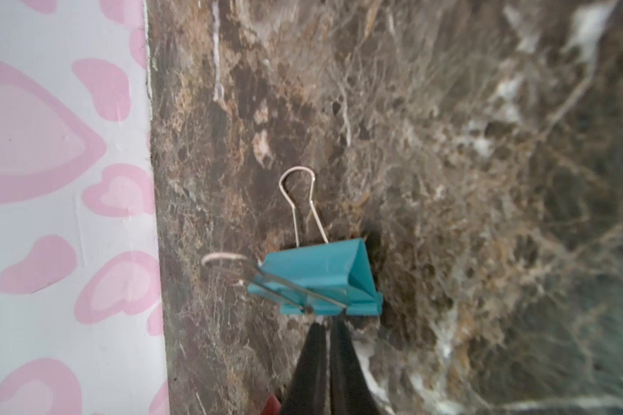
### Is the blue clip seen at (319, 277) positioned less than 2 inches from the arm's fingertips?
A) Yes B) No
A

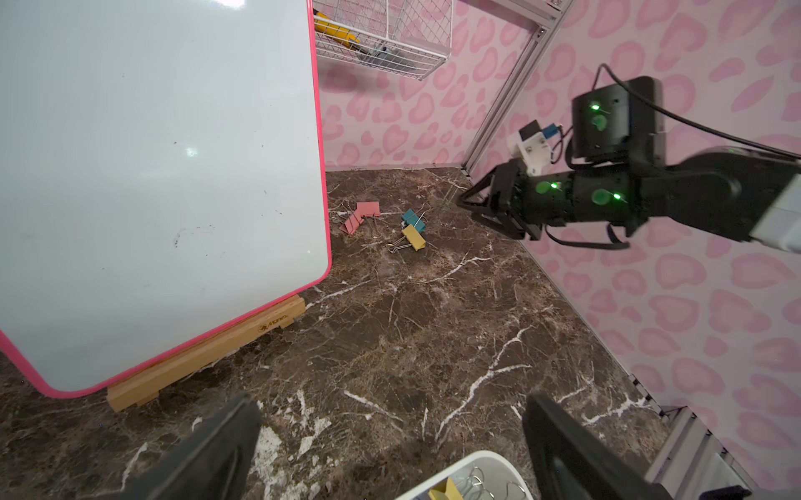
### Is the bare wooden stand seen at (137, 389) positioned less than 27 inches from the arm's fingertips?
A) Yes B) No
A

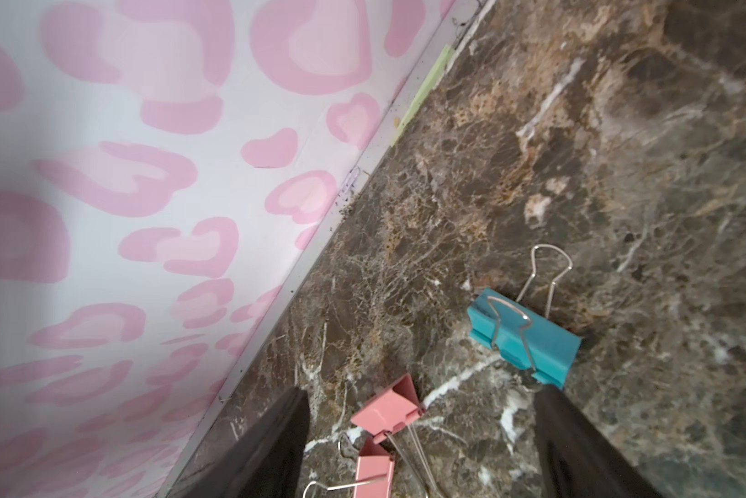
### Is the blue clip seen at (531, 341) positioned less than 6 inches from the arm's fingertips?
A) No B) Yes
B

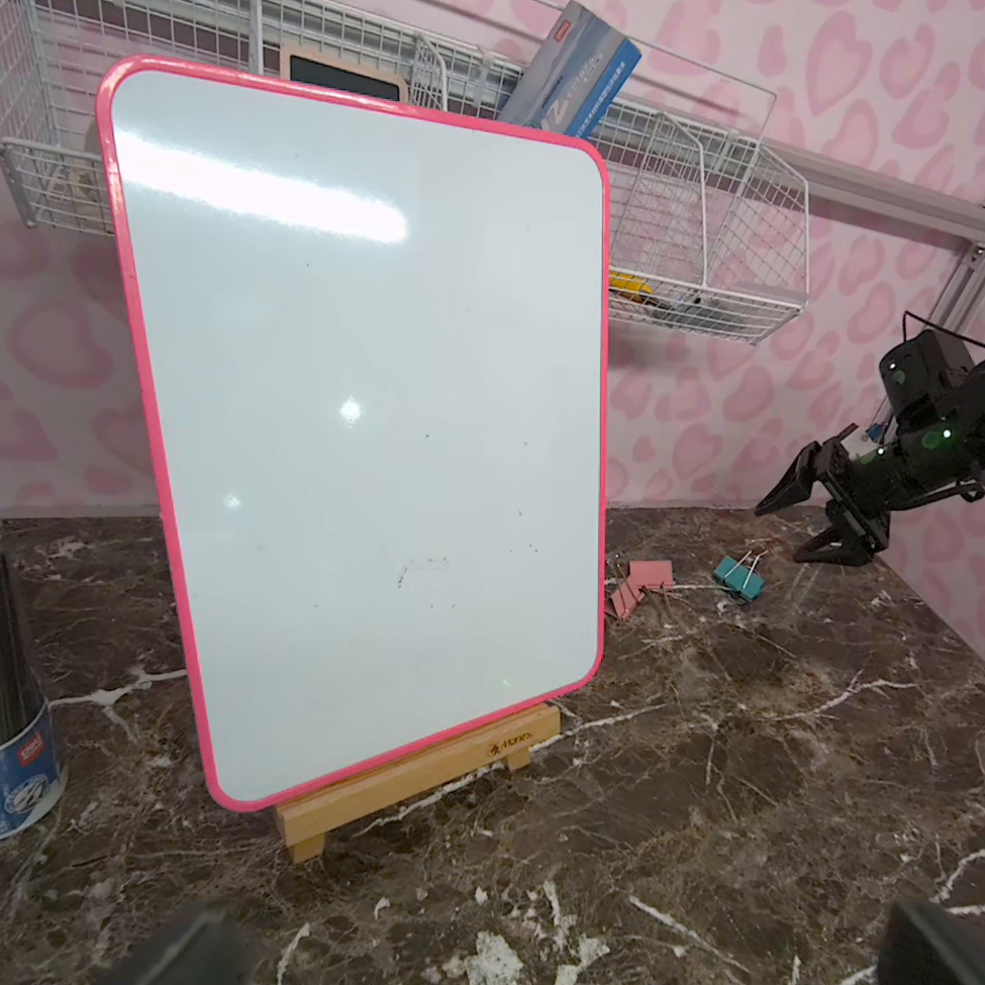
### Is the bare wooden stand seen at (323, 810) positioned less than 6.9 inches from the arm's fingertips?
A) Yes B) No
B

